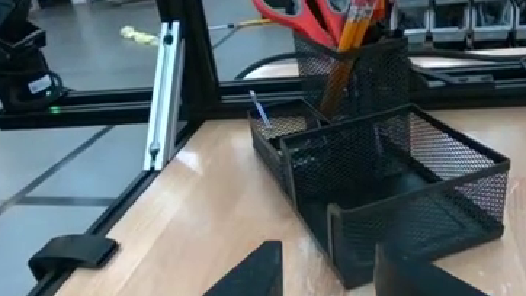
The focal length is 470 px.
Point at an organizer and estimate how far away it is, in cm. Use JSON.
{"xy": [436, 206], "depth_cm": 26.8}
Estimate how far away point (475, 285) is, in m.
0.251
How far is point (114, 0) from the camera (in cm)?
549.9
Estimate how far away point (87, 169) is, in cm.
239.4
